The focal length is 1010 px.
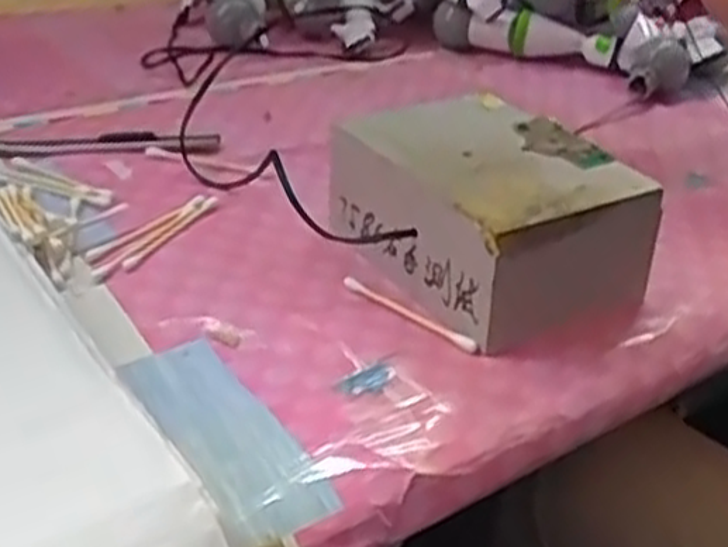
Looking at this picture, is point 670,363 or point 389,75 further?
point 389,75

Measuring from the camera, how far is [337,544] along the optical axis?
329 mm

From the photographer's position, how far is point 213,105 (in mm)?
576

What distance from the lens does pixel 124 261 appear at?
449mm

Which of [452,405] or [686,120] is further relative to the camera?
[686,120]

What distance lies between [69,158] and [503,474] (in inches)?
11.81

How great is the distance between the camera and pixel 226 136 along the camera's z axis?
0.567 meters

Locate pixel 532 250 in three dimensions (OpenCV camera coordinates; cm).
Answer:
(6.6, -0.9, 39.5)

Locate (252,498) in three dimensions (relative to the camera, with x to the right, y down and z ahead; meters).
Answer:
(-0.036, 0.074, 0.334)

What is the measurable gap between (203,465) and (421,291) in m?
0.135

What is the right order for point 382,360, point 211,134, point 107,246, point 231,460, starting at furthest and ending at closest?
point 211,134, point 107,246, point 382,360, point 231,460

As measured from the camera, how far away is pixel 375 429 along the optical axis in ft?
1.189

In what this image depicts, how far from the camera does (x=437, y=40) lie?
737 mm

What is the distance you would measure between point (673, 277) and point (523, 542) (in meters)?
0.151

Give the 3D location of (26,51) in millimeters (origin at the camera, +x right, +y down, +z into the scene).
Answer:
(-230, -151, 700)

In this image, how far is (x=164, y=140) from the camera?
0.557 meters

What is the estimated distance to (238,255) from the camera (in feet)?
1.507

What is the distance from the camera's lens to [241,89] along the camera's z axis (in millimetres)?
635

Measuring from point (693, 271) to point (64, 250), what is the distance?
0.938 ft

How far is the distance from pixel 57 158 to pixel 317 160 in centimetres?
13.7

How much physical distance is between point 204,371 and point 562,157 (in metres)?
0.181

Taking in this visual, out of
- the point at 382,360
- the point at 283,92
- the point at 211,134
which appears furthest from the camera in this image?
the point at 283,92

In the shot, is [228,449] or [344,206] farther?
[344,206]
